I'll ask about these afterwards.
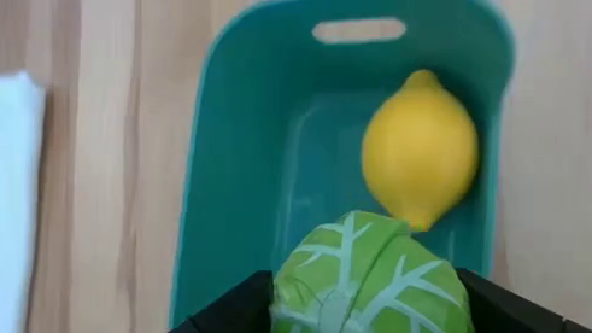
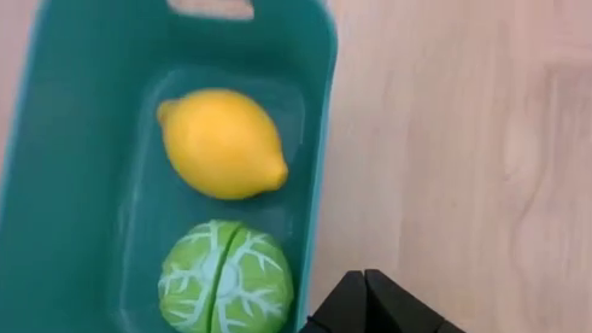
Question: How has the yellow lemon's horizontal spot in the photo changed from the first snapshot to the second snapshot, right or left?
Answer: Left.

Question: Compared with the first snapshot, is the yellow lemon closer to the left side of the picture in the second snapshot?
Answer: Yes.

